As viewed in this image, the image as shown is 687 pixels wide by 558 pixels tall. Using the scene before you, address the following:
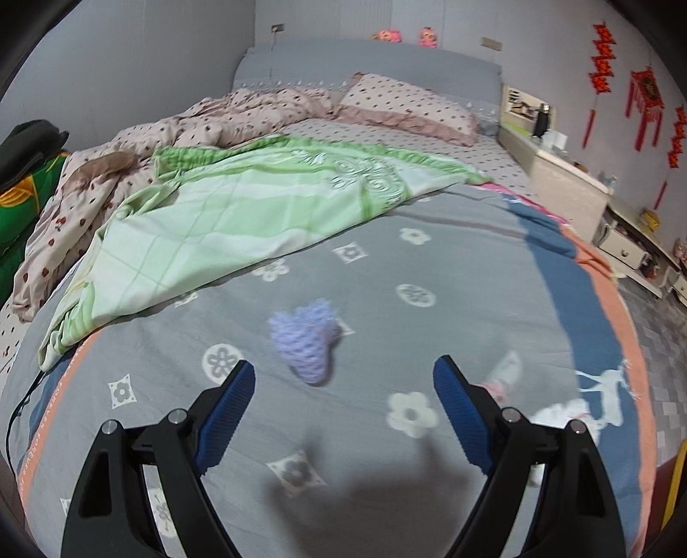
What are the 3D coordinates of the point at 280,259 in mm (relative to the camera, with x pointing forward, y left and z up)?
(347, 85, 46)

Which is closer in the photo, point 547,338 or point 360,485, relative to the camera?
point 360,485

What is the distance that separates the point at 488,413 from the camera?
71 mm

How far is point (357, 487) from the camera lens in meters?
0.17

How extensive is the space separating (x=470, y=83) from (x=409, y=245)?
166.1cm

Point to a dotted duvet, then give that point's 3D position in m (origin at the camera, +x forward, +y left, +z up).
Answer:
(172,133), at (0.711, 0.654, 0.608)

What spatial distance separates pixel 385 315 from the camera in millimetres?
288

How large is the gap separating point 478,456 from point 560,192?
122.6cm

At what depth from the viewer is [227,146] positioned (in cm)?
82.5

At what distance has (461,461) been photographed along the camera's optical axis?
0.587 feet

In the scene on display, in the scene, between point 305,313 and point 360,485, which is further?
point 305,313

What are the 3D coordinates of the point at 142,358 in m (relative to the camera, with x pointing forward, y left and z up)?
(0.223, 0.222, -0.073)

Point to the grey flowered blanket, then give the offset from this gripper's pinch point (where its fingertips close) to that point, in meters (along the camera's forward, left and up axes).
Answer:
(430, 266), offset (0.217, -0.119, 0.071)

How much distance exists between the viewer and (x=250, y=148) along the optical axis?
2.421 ft

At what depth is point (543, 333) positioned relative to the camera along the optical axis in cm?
26.5

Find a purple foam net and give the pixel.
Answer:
(305,344)

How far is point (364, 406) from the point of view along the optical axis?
218 millimetres

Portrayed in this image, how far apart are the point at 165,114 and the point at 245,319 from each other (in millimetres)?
1745

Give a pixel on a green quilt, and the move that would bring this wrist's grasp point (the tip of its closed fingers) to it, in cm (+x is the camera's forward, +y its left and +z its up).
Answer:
(241, 206), offset (29.2, 18.0, 18.6)

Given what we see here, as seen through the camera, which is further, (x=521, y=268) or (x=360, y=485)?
(x=521, y=268)

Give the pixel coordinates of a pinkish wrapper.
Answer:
[503,378]

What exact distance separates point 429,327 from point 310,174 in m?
0.39
